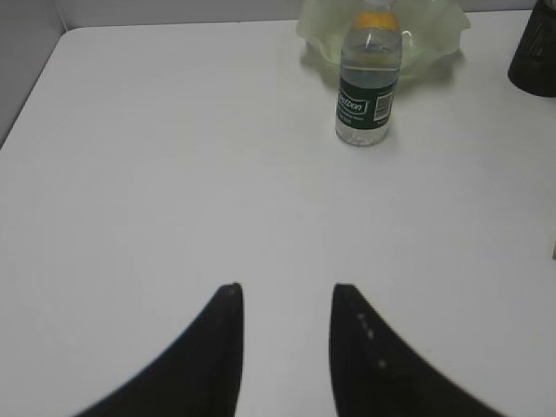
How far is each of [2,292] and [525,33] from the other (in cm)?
61.4

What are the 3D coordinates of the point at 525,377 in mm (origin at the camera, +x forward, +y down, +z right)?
(339, 122, 179)

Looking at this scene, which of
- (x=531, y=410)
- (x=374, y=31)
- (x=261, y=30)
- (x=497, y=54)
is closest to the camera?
(x=531, y=410)

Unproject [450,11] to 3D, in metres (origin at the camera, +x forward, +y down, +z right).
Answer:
(0.589, -0.254, 0.222)

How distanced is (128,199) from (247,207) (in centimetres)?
11.9

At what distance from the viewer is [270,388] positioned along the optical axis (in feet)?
1.101

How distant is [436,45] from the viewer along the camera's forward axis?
0.599 meters

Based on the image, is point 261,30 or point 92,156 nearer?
point 92,156

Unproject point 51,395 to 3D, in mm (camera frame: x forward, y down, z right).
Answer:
(335, 134, -162)

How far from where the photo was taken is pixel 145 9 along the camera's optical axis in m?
0.661

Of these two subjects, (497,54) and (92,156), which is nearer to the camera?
(92,156)

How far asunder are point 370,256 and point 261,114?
0.749 feet

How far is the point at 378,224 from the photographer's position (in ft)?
1.410

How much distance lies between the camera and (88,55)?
0.628 metres

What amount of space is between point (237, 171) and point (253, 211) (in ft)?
0.193

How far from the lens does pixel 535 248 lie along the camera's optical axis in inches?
16.14

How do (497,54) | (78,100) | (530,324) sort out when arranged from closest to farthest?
(530,324) → (78,100) → (497,54)

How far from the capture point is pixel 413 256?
40.6 cm

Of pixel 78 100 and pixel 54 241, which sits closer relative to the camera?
pixel 54 241

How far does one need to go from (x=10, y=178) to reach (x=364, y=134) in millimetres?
372

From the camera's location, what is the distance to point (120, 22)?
67.4cm

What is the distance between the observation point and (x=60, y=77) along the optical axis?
0.594 meters

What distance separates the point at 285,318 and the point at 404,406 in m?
0.308
